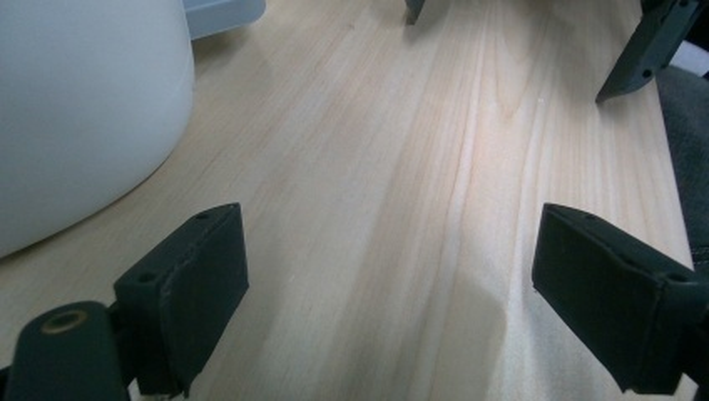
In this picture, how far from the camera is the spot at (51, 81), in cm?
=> 7.2
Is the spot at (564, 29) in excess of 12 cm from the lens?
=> Yes
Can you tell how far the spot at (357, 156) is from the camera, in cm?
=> 13.0
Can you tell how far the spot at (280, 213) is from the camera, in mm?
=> 114
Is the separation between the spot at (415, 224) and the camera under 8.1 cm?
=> No
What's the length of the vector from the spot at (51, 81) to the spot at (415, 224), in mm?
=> 98
